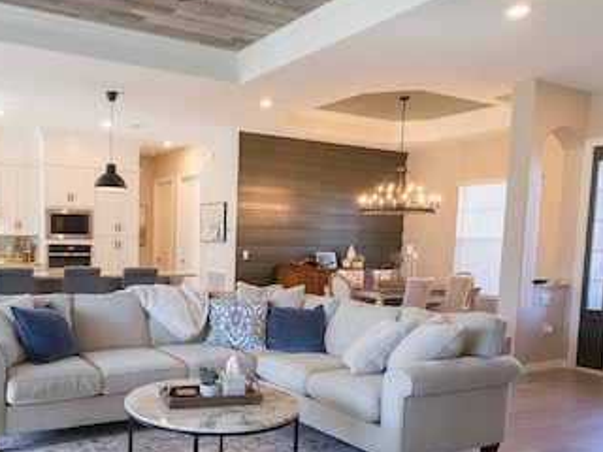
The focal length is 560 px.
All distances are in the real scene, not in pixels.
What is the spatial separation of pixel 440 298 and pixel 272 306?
3.18 meters

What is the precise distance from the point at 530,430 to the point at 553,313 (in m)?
2.54

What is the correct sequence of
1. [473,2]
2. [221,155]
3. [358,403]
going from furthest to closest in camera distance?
1. [221,155]
2. [473,2]
3. [358,403]

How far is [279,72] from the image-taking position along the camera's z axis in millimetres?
5305

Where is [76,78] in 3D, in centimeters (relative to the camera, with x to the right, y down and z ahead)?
(-213, -141, 519)

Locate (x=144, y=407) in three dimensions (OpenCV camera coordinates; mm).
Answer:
(-781, 907, 2648)

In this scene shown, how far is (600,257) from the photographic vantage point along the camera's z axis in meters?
6.61

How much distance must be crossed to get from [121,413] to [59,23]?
316 cm

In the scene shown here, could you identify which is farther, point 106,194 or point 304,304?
point 106,194

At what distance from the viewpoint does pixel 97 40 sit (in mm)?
4713

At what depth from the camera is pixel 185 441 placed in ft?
11.2

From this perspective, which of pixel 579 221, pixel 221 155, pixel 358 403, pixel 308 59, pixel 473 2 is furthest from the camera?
pixel 221 155

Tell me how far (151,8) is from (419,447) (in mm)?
3648

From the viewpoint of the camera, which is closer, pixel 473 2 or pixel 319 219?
pixel 473 2

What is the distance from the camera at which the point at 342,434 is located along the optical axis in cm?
342

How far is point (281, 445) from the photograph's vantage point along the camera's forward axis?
3.53 metres

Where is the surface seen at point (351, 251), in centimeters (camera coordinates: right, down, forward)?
(67, 40, 864)

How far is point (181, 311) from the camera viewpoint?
4.37 metres

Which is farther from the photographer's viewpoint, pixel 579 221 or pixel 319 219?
pixel 319 219

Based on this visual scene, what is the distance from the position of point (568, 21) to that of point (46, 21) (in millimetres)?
3804

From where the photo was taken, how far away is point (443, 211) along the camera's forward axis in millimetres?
9087

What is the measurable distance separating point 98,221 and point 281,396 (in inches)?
237

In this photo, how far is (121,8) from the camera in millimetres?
4386
